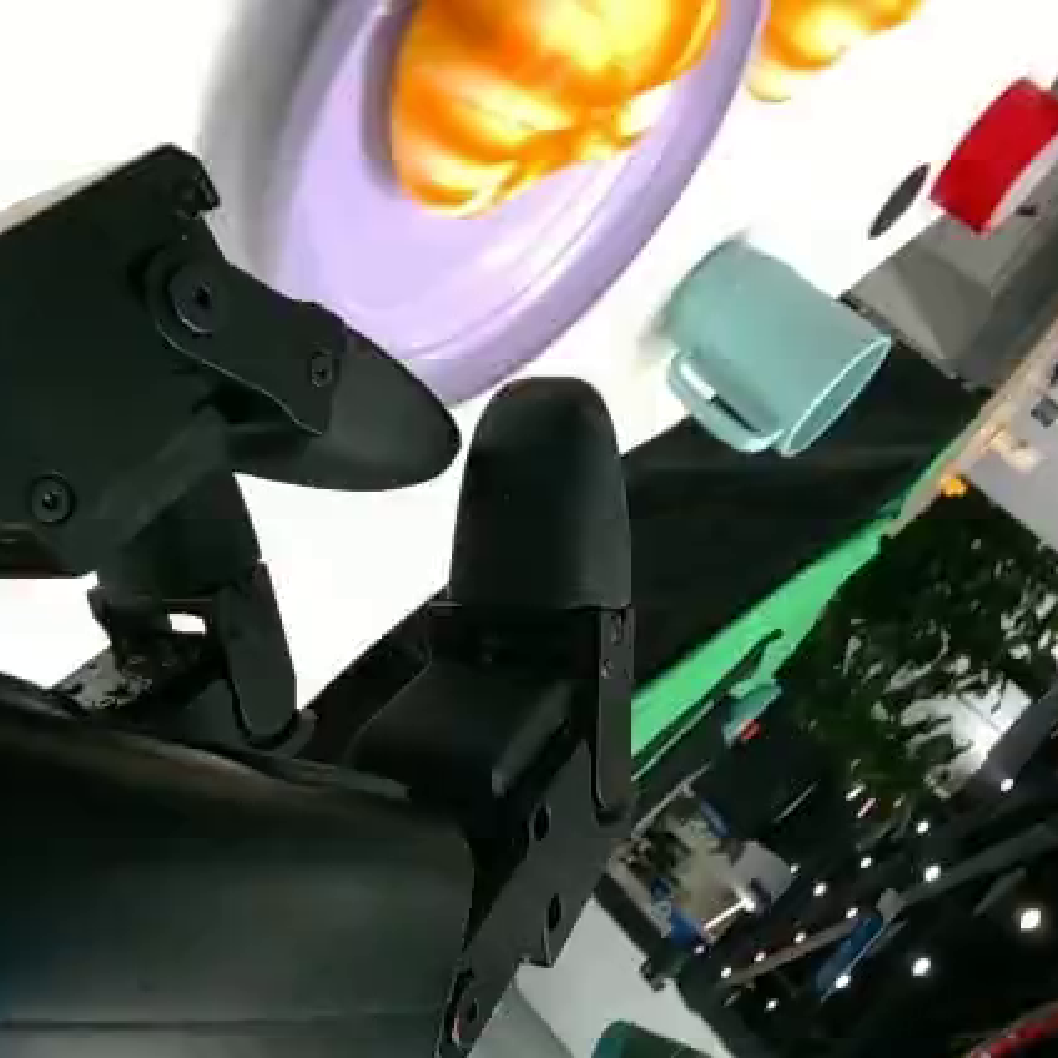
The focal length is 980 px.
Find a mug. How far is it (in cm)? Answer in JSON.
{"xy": [777, 355], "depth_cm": 47.5}
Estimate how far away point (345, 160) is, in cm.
25.6
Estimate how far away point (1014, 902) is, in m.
4.49
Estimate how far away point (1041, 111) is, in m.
0.65
